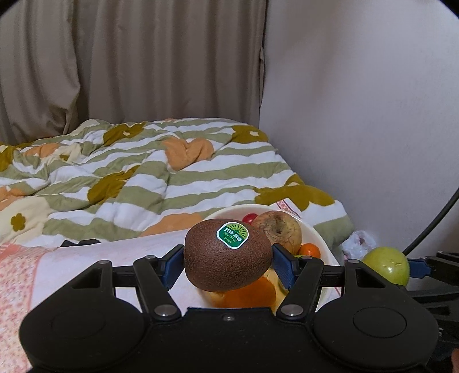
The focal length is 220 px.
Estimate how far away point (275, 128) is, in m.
1.153
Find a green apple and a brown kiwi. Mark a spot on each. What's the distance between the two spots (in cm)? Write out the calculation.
Green apple: at (387, 265), depth: about 13.7 cm
Brown kiwi: at (221, 261), depth: about 12.4 cm
Offset across the image: about 13.9 cm
Depth offset = 13.7 - 12.4 = 1.3 cm
Distance = sqrt(offset across the image^2 + depth offset^2) = sqrt(13.9^2 + 1.3^2) = 14.0 cm
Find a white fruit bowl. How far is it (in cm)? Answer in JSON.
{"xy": [318, 238], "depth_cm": 29.6}
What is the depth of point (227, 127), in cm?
105.3
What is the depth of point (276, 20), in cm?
85.4
